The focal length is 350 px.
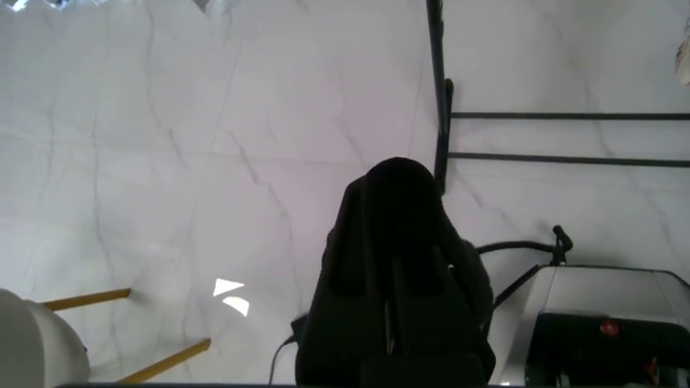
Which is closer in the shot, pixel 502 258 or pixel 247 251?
pixel 502 258

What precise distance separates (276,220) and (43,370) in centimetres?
71.1

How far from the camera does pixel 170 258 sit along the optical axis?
1329 mm

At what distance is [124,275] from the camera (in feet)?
4.508

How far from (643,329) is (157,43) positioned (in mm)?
1971

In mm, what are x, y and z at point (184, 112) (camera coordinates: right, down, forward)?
(-666, -348, 1466)

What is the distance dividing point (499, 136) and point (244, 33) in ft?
3.647

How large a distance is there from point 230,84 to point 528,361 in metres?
1.377

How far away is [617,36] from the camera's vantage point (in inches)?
43.14

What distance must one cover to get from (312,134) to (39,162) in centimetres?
138.3

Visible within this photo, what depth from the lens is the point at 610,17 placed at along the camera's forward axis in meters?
1.114

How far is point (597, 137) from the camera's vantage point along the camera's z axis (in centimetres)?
103.8

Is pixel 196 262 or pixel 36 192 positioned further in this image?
pixel 36 192

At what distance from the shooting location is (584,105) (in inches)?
42.19

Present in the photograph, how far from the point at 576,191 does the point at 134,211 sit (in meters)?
1.595

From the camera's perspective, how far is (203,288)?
4.143 feet

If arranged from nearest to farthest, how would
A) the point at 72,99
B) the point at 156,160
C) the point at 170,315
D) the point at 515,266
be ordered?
the point at 515,266
the point at 170,315
the point at 156,160
the point at 72,99

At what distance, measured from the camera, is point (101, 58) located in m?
1.681

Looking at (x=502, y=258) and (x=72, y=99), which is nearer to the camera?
(x=502, y=258)

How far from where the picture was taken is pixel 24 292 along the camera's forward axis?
1499 mm

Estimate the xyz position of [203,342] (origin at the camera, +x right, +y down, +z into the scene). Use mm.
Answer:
(-481, 506, 1196)

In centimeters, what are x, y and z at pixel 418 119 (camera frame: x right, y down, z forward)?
(26.1, -26.2, 120.6)

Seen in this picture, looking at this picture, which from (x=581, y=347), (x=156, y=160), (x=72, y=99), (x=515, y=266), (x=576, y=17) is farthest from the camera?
(x=72, y=99)
